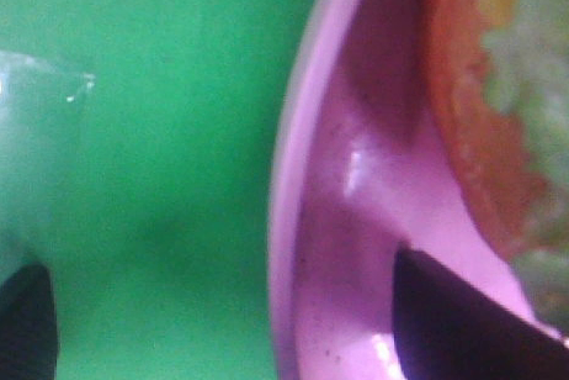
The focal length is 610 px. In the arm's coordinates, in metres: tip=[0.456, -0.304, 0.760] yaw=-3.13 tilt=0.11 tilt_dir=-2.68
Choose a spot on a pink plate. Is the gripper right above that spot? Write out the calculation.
Pink plate: at (313, 177)
Going straight down, the gripper lands at: (215, 293)
Offset right in the picture ≈ 0.016 m
Offset up in the picture ≈ 0.028 m
Picture right, in the arm's axes = (cos(yaw), sin(yaw)) = (cos(-3.13), sin(-3.13)) = (-1.000, -0.012)
Picture up, in the arm's axes = (-sin(yaw), cos(yaw)) = (0.012, -1.000)
Move = offset right × picture right + offset up × picture up = 0.016 × (-1.000, -0.012) + 0.028 × (0.012, -1.000) = (-0.016, -0.028) m
Goal = tip + move = (0.456, -0.304) + (-0.016, -0.028) = (0.440, -0.332) m
Distance to move = √((-0.016)² + (-0.028)²) = 0.032 m
Lined up (within 0.02 m)? 0.032 ≥ 0.02, so no
